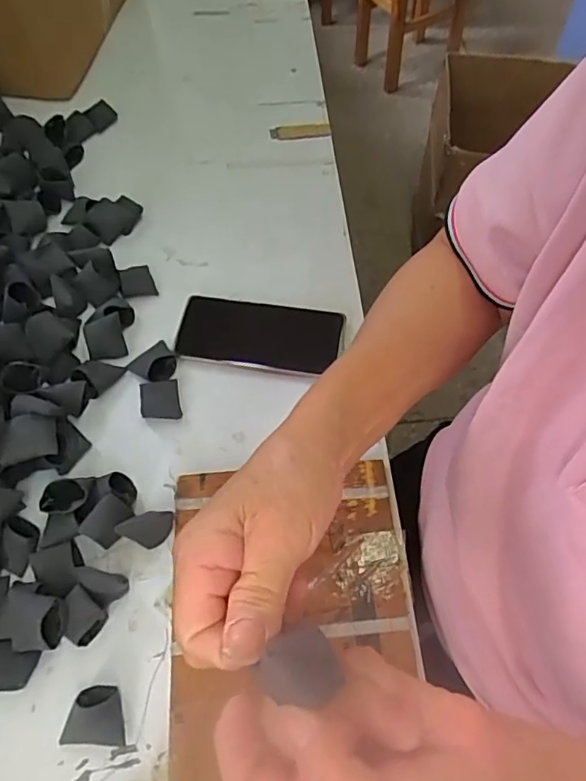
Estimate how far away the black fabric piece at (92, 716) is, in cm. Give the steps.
Edge pixels: (59, 740), (125, 740)
Real size across the line of sight ≈ 4.6 cm
Apparent size = 125 − 59 = 66 px
Focal length ≈ 550 px
Depth = focal length × real size / apparent size = 550 × 4.6 / 66 = 38.3 cm
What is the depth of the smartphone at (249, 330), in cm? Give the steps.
Edge pixels: (179, 327), (340, 346)
Real size across the line of sight ≈ 16.1 cm
Apparent size = √((340 − 179)² + (346 − 327)²) = 162 px
Depth = focal length × real size / apparent size = 550 × 16.1 / 162 = 54.7 cm
